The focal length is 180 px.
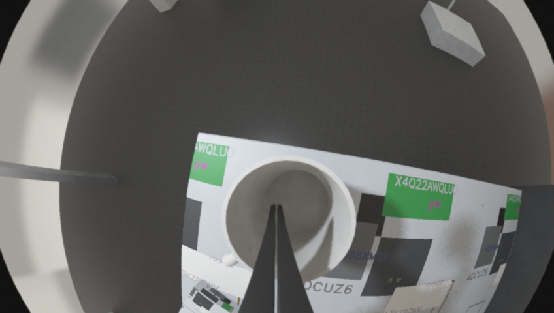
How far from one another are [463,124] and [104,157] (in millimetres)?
3342

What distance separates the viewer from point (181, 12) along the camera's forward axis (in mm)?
1431

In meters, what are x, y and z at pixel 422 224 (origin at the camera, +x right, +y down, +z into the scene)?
(0.195, 0.092, 0.176)

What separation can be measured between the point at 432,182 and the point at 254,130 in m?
0.988

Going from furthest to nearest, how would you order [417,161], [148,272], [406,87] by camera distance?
[148,272]
[406,87]
[417,161]

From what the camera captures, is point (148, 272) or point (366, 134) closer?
point (366, 134)

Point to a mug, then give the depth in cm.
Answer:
(300,213), 20.2 cm

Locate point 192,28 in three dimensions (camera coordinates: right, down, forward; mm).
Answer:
(-831, -1262, 1336)

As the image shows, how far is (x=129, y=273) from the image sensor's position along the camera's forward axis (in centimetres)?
113.4

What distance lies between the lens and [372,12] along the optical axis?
1068 mm

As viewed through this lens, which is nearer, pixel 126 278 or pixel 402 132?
pixel 402 132

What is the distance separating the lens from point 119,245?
1.186 meters

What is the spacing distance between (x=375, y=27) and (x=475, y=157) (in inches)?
51.66

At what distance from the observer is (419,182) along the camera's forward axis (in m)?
0.185

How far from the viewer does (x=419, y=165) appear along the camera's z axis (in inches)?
35.18

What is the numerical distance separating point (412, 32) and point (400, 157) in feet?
3.822

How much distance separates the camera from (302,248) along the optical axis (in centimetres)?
14.7

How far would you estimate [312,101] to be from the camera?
1051 mm
